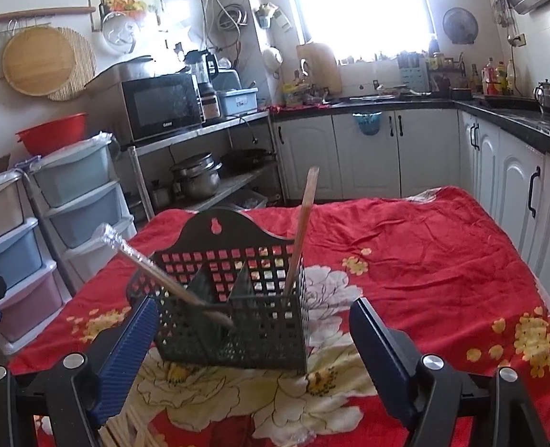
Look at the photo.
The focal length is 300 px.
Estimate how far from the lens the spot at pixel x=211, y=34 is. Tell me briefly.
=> Maybe 1.86 m.
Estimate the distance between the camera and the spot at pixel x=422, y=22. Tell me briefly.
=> 1.69 m or so.
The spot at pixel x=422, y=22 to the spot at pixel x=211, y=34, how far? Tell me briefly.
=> 1.67 m or so.
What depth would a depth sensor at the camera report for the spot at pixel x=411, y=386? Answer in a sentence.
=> The camera is 0.07 m from the spot at pixel x=411, y=386.
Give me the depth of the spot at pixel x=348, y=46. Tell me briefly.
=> Roughly 2.05 m from the viewpoint.
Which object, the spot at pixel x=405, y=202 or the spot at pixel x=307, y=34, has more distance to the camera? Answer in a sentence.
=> The spot at pixel x=307, y=34, it's more distant.
